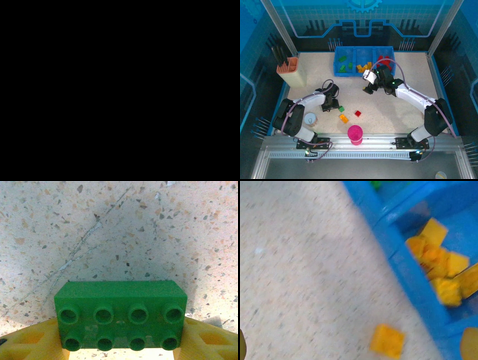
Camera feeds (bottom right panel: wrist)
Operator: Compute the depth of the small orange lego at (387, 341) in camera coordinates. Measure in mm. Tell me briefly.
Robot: 246 millimetres.
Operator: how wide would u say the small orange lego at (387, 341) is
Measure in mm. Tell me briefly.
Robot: Around 37 millimetres across.
